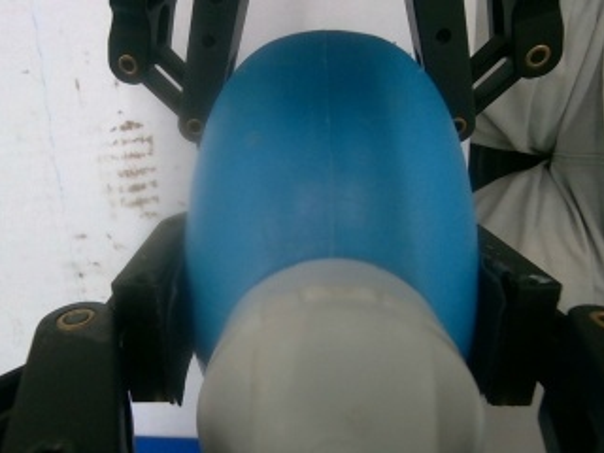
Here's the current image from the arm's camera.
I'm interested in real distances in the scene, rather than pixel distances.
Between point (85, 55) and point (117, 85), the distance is 3 cm.
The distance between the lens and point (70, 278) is 31 cm.
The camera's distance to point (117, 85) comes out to 28 cm.
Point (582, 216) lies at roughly 41 cm from the camera.
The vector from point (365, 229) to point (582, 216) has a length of 43 cm.
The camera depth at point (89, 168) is 29 cm.
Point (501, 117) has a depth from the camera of 41 cm.
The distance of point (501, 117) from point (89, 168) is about 38 cm.
